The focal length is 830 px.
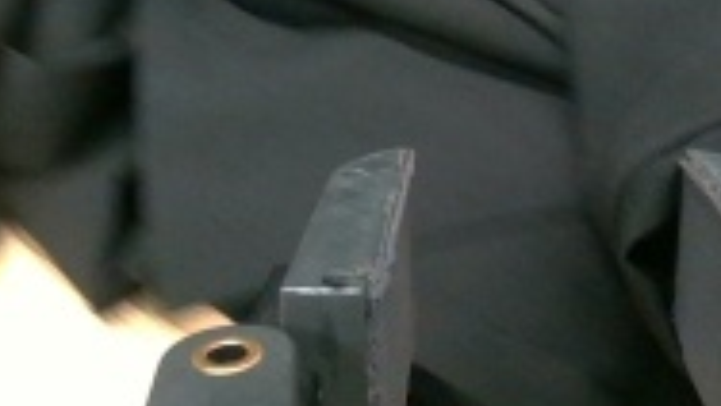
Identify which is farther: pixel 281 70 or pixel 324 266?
pixel 281 70

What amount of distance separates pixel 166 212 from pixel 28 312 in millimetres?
43

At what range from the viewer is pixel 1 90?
20.1 cm

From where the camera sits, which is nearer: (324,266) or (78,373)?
(324,266)

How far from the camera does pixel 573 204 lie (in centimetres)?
15.7

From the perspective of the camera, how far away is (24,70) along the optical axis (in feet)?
0.655

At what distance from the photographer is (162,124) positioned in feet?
0.588

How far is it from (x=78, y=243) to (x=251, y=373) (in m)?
0.125

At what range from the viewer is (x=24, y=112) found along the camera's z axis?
7.78 inches

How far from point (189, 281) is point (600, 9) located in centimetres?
9.6

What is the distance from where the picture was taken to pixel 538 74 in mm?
174

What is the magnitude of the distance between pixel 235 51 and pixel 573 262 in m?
0.088

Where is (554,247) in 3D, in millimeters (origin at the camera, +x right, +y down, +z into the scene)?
(36, 8, 152)

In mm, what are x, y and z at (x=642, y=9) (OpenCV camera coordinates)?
(56, -39, 158)

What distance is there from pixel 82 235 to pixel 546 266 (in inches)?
3.85

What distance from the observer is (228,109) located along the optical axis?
7.09 inches

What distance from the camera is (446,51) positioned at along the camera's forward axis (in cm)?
18.1

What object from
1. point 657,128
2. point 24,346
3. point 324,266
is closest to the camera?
point 324,266

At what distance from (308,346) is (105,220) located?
0.118 metres

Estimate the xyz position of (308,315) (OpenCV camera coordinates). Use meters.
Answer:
(-0.004, 0.010, 0.076)

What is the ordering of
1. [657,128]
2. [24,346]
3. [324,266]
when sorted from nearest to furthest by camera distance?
[324,266], [657,128], [24,346]

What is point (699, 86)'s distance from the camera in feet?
0.455
